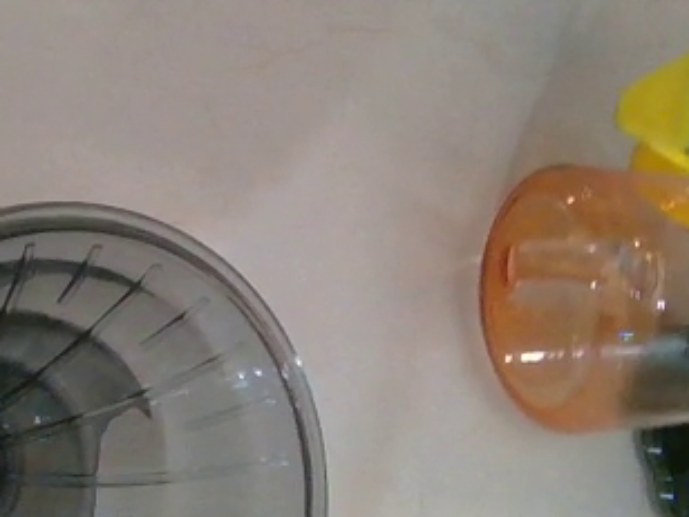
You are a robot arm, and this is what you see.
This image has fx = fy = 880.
- Does the smoky grey dripper at pixel <16, 484> appear deeper in the image than the orange dripper at pixel <609, 327>?
- no
- Please tell me the depth of the surface at <325, 245> as seen from the camera.
- 285 mm
- Find the distance between the surface at <553, 1> and the camera.
- 383 mm
- Tell me how far into the scene the surface at <636, 3> sits, measured from the camera.
- 430 mm
- Checking: how far is the surface at <546, 48> from my camera right now?
- 377 mm
